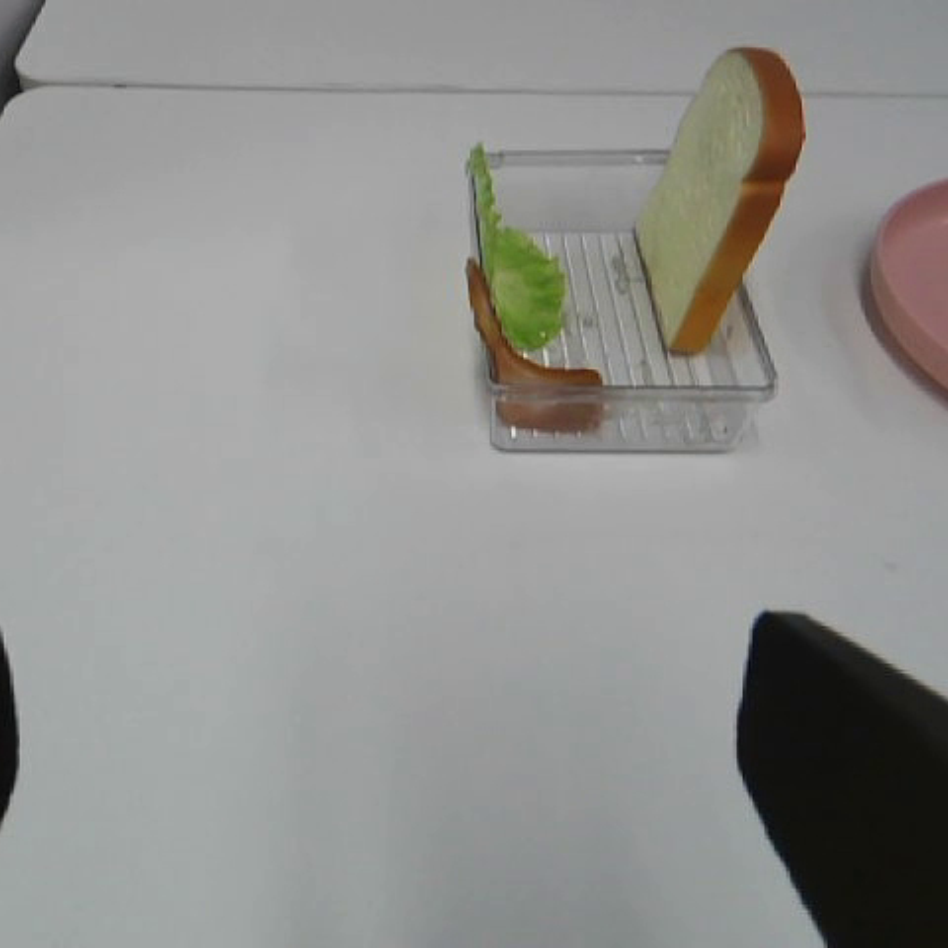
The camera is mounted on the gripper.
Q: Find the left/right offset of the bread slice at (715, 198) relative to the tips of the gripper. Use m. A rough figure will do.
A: Close to 0.17m right.
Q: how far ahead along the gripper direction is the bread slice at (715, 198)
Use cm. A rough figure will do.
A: Around 39cm forward.
